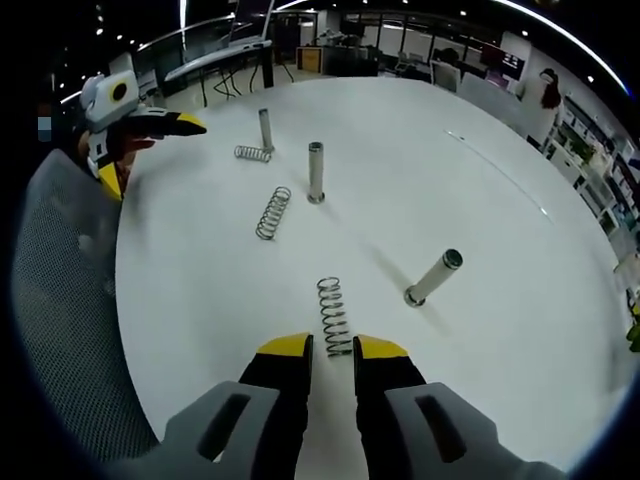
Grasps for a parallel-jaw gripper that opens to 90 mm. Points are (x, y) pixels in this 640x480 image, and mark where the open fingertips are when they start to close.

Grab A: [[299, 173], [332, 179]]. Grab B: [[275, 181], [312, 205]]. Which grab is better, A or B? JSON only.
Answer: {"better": "A", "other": "misses"}

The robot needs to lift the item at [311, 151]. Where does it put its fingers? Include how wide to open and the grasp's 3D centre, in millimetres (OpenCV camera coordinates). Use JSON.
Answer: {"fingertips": [[296, 167], [335, 186]], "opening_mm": 44, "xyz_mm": [-11, -58, 175]}

